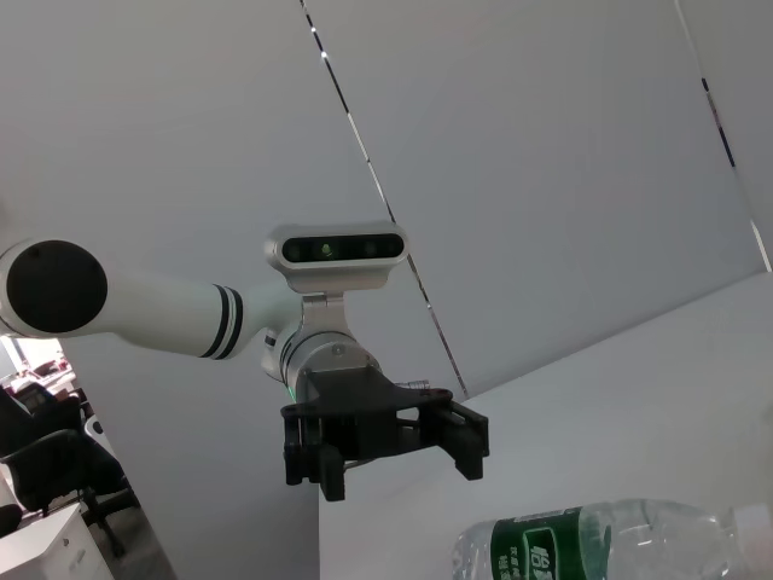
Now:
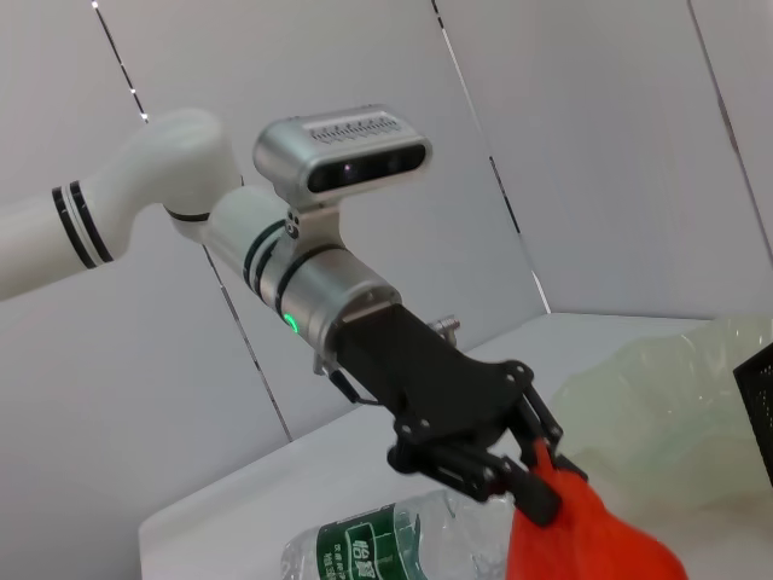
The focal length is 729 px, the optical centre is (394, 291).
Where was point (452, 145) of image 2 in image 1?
[659, 77]
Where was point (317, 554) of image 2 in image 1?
[491, 553]
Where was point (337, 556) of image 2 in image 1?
[513, 560]
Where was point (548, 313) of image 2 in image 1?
[768, 271]
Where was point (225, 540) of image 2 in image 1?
[399, 503]
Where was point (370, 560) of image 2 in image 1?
[550, 570]
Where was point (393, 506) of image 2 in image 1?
[578, 511]
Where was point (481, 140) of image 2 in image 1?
[695, 70]
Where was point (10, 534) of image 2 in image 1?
[205, 471]
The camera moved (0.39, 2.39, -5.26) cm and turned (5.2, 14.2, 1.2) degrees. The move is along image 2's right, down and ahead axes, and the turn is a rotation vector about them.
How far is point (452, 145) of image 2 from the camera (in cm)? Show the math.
Same point in image 1: (659, 77)
Lens distortion: small
Without the rotation = (659, 77) rotated by (-5.2, -14.2, -1.2) degrees = (461, 154)
Parallax in x = 461 - 452 = 9 px, too small to triangulate
Depth by eye ≈ 99.2 cm
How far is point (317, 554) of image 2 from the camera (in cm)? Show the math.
Same point in image 1: (491, 553)
Lens distortion: small
Without the rotation = (491, 553) rotated by (-5.2, -14.2, -1.2) degrees = (316, 629)
Parallax in y = 629 - 554 = 75 px
Pixels from centre = 629 - 291 = 338 px
Depth = (focal length × move down - pixels from centre × move ahead) / parallax = (729 × 2.39 - 338 × (-5.26)) / 75 = (1742.31 - (-1777.88)) / 75 = 3520.19 / 75 = 46.9 cm
